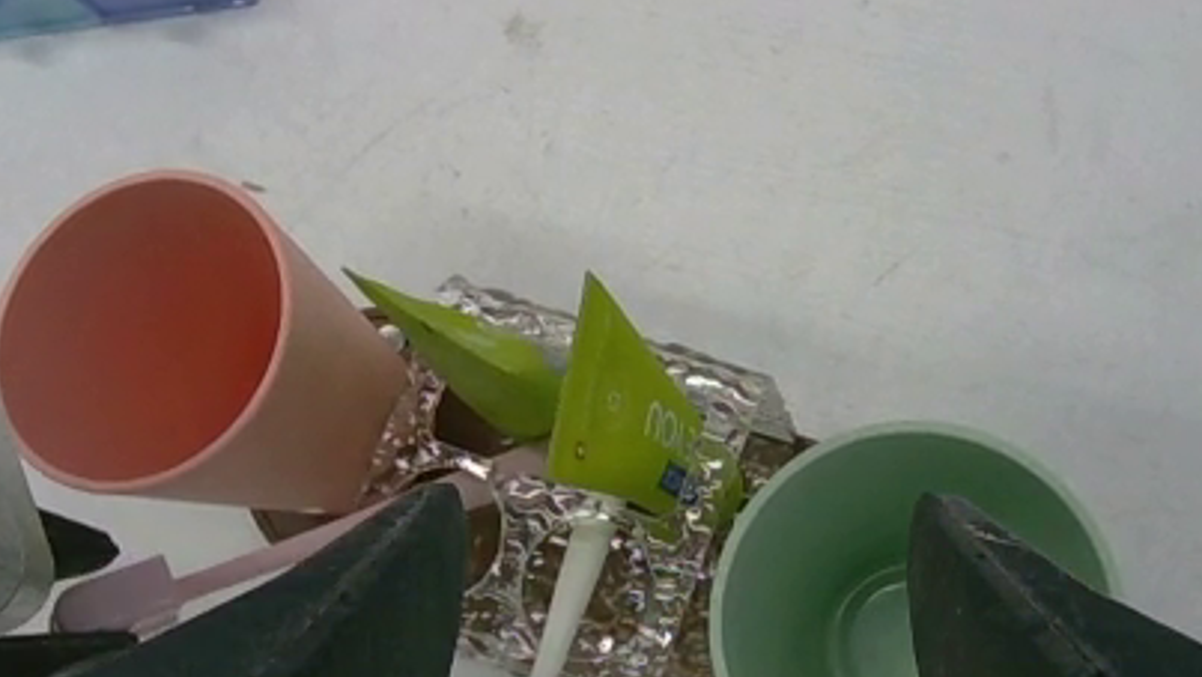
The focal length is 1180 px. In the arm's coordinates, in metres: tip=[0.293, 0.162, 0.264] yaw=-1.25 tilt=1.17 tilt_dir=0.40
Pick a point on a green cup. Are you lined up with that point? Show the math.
Green cup: pixel (812, 651)
Spot straight below the gripper: (830, 642)
Gap right in the picture ≈ -0.004 m
Gap up in the picture ≈ -0.003 m
Picture right, in the arm's axes = (cos(yaw), sin(yaw)) = (cos(-1.25), sin(-1.25)) = (0.315, -0.949)
Picture up, in the arm's axes = (-sin(yaw), cos(yaw)) = (0.949, 0.315)
Move = gap right * picture right + gap up * picture up = -0.004 * (0.315, -0.949) + (-0.003) * (0.949, 0.315) = (-0.004, 0.003) m
Goal = tip + move = (0.293, 0.162) + (-0.004, 0.003) = (0.289, 0.165) m
Distance to move = sqrt((-0.004)^2 + 0.003^2) = 0.005 m
Lined up (within 0.02 m)? 0.005 < 0.02, so yes
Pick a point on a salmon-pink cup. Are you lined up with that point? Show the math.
Salmon-pink cup: pixel (183, 359)
Spot straight below the gripper: (830, 642)
Gap right in the picture ≈ -0.198 m
Gap up in the picture ≈ 0.087 m
Picture right, in the arm's axes = (cos(yaw), sin(yaw)) = (cos(-1.25), sin(-1.25)) = (0.315, -0.949)
Picture up, in the arm's axes = (-sin(yaw), cos(yaw)) = (0.949, 0.315)
Move = gap right * picture right + gap up * picture up = -0.198 * (0.315, -0.949) + 0.087 * (0.949, 0.315) = (0.020, 0.215) m
Goal = tip + move = (0.293, 0.162) + (0.020, 0.215) = (0.313, 0.377) m
Distance to move = sqrt(0.020^2 + 0.215^2) = 0.216 m
Lined up (within 0.02 m)? 0.216 >= 0.02, so no
